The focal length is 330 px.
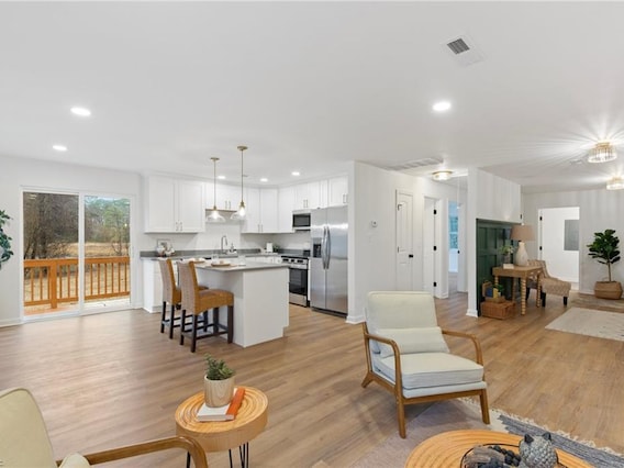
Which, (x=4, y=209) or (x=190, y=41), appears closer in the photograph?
(x=190, y=41)

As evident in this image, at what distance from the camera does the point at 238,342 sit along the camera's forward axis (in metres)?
4.16

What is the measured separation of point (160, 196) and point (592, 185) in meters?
9.24

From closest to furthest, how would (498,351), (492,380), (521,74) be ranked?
(521,74)
(492,380)
(498,351)

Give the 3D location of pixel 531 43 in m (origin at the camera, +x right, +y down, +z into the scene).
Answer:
(1.37, -1.19, 2.05)

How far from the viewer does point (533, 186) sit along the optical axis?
775cm

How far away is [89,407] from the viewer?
267 cm

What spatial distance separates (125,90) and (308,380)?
2984 millimetres

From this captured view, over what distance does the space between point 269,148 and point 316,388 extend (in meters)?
3.06

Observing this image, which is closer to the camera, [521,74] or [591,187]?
[521,74]

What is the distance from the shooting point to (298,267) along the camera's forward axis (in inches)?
261

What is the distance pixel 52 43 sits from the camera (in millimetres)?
2085

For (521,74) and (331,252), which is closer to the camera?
(521,74)

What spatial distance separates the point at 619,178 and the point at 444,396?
21.3ft

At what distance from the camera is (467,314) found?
18.8 ft

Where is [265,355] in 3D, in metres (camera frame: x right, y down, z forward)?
(-0.53, 1.38, 3.78)

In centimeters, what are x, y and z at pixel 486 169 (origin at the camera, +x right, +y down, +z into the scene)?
(311, -115, 588)

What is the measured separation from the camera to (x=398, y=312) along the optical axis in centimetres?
287

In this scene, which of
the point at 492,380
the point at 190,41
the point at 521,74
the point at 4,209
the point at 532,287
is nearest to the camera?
the point at 190,41

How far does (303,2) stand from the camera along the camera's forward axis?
171 cm

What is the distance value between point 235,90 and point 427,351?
106 inches

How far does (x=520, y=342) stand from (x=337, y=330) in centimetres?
239

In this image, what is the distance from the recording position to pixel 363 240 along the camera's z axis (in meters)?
5.34
